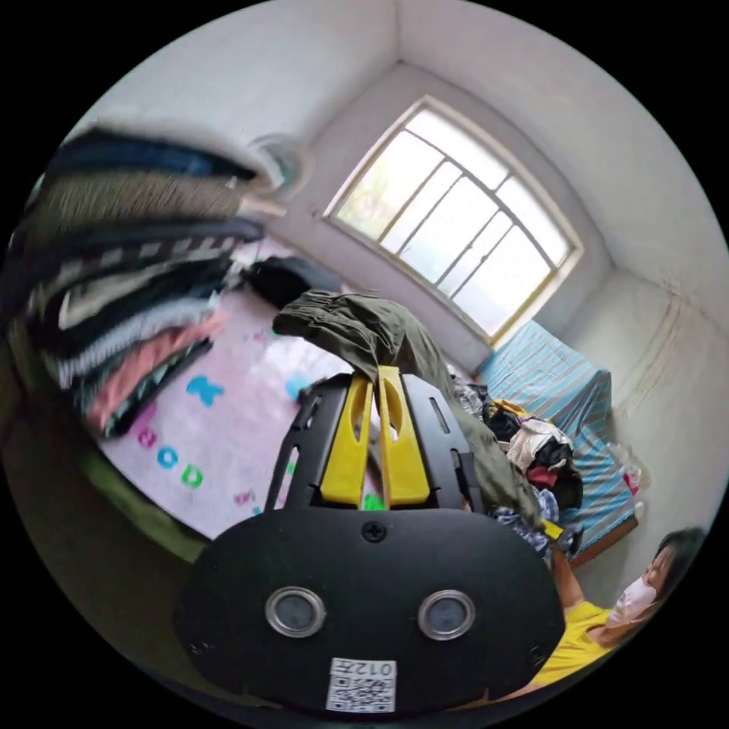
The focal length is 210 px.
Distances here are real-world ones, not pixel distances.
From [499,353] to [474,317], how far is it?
1.832 feet

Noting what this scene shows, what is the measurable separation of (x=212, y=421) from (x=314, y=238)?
2.215 metres

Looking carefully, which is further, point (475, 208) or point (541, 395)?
point (475, 208)

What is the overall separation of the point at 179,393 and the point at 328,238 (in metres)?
2.166

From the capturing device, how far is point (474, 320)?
252.8 cm

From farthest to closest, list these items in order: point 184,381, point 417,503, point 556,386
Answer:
point 556,386 → point 184,381 → point 417,503

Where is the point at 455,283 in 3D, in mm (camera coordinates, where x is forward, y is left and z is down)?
(2331, -1065, -1037)

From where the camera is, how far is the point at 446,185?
1.753m

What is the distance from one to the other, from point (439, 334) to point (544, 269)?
1745 millimetres

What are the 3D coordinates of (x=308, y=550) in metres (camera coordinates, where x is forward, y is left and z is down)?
(0.041, 0.014, 0.045)

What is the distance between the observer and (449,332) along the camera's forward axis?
2.391 m

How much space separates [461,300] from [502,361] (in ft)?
2.931

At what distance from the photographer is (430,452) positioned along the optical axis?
0.074m

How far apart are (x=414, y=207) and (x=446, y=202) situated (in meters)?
0.374

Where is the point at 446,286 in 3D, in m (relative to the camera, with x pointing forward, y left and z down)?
(2.366, -0.957, -1.002)

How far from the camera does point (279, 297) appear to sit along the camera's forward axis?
0.927 m

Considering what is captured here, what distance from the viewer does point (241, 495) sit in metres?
0.346

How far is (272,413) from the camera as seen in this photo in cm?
55.2

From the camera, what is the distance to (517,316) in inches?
92.80

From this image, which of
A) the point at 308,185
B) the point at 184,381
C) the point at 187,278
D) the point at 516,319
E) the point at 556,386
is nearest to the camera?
the point at 187,278

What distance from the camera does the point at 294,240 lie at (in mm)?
2025

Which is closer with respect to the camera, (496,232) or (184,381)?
(184,381)

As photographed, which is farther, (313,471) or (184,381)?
(184,381)
